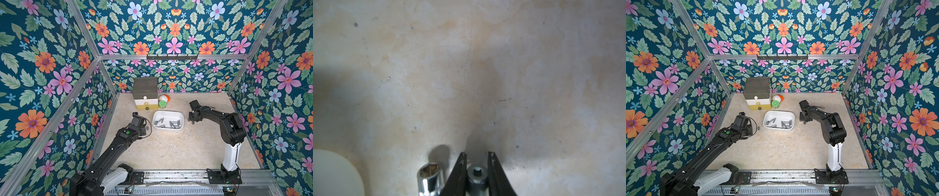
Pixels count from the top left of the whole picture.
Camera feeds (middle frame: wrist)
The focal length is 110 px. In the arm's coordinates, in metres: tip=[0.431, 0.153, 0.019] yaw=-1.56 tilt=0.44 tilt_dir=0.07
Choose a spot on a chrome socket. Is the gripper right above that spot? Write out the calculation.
Chrome socket: at (430, 178)
Spot straight below the gripper: (474, 158)
Gap right in the image ≈ -0.033 m
Gap up in the image ≈ -0.009 m
Image right, in the arm's axes = (cos(yaw), sin(yaw)) = (cos(-1.56), sin(-1.56)) = (0.011, -1.000)
Image up, in the arm's axes = (-sin(yaw), cos(yaw)) = (1.000, 0.011)
Move = gap right * image right + gap up * image up = -0.033 * (0.011, -1.000) + (-0.009) * (1.000, 0.011) = (-0.009, 0.033) m
Target = tip + move = (0.431, 0.153) + (-0.009, 0.033) = (0.422, 0.186) m
Length of the move = sqrt((-0.009)^2 + 0.033^2) = 0.034 m
Lined up (within 0.02 m)? 0.034 >= 0.02, so no
